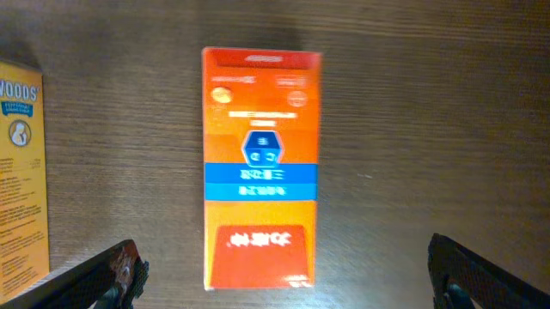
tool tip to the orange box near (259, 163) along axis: 7.8 centimetres
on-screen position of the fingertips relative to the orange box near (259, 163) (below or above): below
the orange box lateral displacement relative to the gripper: left 0.8 centimetres
